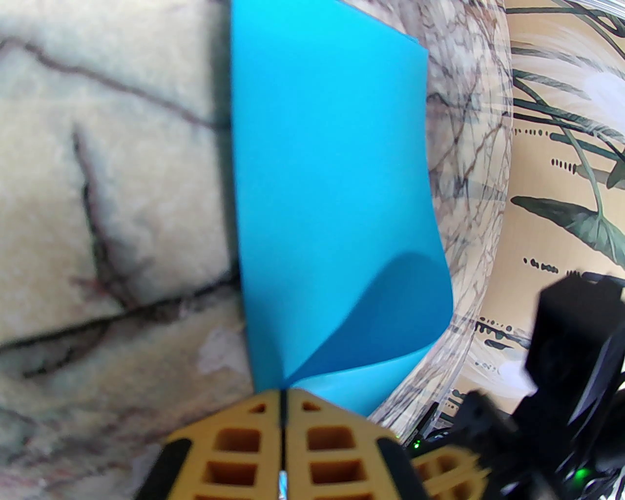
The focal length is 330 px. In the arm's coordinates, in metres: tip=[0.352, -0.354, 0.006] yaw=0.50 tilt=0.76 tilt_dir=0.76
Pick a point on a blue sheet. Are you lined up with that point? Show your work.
Blue sheet: pixel (348, 301)
Where the gripper would land, going straight down: (265, 390)
Gap right in the picture ≈ 0.032 m
Gap up in the picture ≈ 0.023 m
Picture right, in the arm's axes = (cos(yaw), sin(yaw)) = (cos(0.50), sin(0.50)) = (0.878, 0.479)
Picture up, in the arm's axes = (-sin(yaw), cos(yaw)) = (-0.479, 0.878)
Move = gap right × picture right + gap up × picture up = 0.032 × (0.878, 0.479) + 0.023 × (-0.479, 0.878) = (0.017, 0.036) m
Goal = tip + move = (0.352, -0.354) + (0.017, 0.036) = (0.369, -0.318) m
Length of the move = √(0.017² + 0.036²) = 0.040 m
Lined up (within 0.02 m)? 0.040 ≥ 0.02, so no
